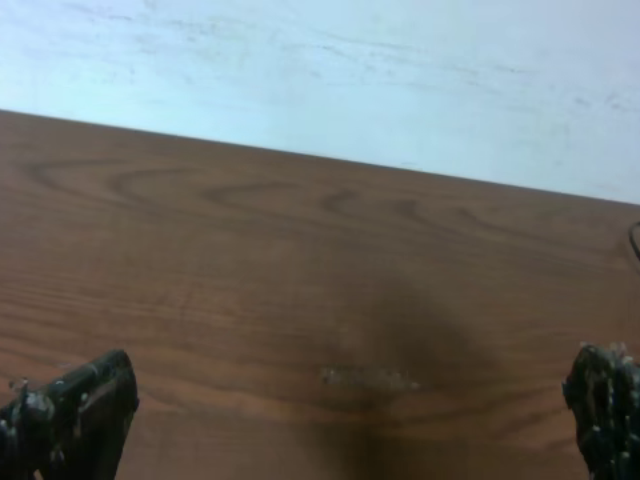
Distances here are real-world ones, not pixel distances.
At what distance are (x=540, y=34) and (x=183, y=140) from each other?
17.34 inches

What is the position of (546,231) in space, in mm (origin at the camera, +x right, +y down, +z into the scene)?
(280, -11, 519)

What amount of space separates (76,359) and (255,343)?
0.138m

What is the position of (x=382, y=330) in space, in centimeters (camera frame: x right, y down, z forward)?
(5.8, 8.3, 39.5)

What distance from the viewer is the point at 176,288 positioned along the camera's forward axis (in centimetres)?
40.7

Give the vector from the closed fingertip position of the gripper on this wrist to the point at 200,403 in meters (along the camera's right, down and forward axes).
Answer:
(-0.095, 0.090, 0.239)

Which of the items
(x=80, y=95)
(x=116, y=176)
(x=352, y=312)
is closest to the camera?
(x=352, y=312)

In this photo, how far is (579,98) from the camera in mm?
487

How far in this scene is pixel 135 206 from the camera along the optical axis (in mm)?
476

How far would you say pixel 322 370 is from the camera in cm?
36.2

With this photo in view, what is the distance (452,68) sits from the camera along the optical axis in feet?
1.574

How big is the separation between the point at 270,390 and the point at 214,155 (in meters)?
0.321

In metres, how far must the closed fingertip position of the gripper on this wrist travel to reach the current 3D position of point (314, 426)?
0.258

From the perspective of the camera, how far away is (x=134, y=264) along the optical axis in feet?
1.380

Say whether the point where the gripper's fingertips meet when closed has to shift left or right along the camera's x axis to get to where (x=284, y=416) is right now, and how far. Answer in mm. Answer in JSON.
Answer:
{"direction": "left", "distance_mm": 32}

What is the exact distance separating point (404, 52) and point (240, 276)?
30.1 cm

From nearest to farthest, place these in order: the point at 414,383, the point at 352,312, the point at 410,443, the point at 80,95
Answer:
the point at 410,443
the point at 414,383
the point at 352,312
the point at 80,95

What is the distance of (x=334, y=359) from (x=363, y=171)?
0.276 metres

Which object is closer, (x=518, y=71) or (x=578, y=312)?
(x=578, y=312)

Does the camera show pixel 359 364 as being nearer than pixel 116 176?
Yes

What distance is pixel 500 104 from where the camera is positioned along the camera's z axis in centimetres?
50.2

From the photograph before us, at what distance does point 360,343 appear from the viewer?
0.383m

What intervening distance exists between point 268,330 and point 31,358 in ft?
0.603

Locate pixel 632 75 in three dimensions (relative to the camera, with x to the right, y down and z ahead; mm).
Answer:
(353, -186, 463)

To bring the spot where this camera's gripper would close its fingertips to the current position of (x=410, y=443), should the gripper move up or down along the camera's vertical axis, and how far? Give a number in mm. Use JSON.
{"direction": "down", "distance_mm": 121}

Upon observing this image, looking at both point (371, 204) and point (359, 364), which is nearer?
point (359, 364)

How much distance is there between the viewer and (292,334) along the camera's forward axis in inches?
15.10
